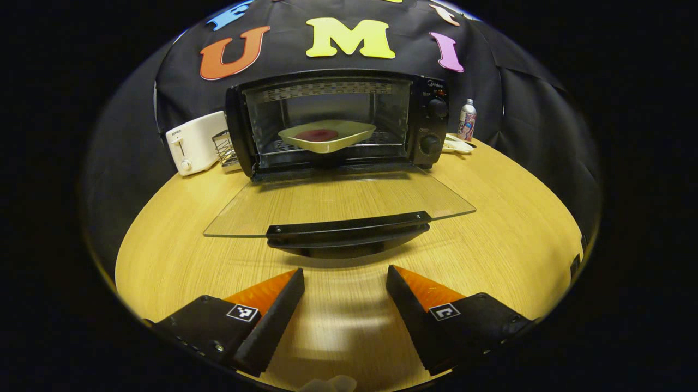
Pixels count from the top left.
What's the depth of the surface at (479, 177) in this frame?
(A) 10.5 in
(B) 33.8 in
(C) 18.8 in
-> A
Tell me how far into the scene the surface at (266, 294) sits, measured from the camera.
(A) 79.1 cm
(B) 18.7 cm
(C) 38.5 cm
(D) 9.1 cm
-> D
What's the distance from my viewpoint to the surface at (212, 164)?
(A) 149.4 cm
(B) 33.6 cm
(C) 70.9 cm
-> B
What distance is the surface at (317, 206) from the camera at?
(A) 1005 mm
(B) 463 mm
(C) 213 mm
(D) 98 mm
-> C
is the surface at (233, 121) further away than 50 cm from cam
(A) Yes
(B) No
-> B
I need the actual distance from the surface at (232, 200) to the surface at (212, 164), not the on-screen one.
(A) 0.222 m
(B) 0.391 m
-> A
